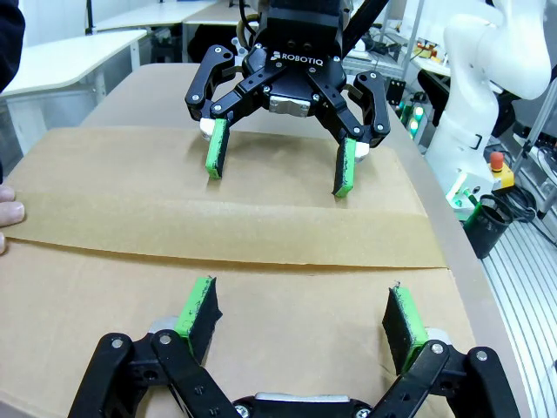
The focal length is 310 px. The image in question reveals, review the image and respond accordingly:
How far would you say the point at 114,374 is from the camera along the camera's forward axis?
81mm

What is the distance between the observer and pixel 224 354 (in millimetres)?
142

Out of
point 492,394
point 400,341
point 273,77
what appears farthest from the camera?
point 273,77

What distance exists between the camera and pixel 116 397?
0.257 ft

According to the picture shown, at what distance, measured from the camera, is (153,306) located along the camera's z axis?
15.6 cm

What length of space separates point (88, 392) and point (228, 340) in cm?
8.3

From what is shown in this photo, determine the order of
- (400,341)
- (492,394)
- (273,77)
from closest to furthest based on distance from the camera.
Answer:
(492,394)
(400,341)
(273,77)

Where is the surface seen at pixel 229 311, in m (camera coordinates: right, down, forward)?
(-0.030, 0.046, 0.161)

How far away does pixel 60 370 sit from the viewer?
0.393 feet

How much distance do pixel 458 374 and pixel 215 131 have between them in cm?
21.0

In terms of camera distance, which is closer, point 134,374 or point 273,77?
point 134,374

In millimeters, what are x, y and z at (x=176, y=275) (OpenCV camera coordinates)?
(-63, 30, 173)

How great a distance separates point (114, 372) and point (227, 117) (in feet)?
0.62

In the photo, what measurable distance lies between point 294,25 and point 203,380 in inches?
8.88

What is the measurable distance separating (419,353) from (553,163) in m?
1.12

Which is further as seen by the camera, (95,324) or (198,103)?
(198,103)

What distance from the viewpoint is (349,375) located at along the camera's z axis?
139mm

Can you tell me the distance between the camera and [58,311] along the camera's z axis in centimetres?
14.4

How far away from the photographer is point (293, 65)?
0.23 m

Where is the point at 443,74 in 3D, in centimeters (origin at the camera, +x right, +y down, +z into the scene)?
(109.9, -103.9, 181.4)

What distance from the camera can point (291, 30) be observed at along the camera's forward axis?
0.20 meters

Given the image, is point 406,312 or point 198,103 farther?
point 198,103

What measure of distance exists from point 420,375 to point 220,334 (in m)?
0.10
